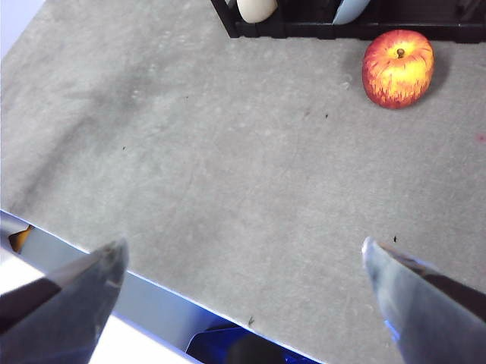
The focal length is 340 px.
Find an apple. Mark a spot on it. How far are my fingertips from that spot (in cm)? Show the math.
Where the fingertips would meet: at (248, 246), depth ≈ 13.4 cm
Apple: at (398, 68), depth ≈ 33.7 cm
Ahead = object depth - fingertip depth = 33.7 - 13.4 = 20.3 cm
Right of the fingertips ≈ 14.6 cm
Down from the fingertips ≈ -13.6 cm
Straight-line distance = √(ahead² + right² + down²) = √(20.3² + 14.6² + (-13.6)²) = 28.5 cm
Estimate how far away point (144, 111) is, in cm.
54.3
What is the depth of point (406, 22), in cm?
41.3
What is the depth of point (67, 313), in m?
0.09
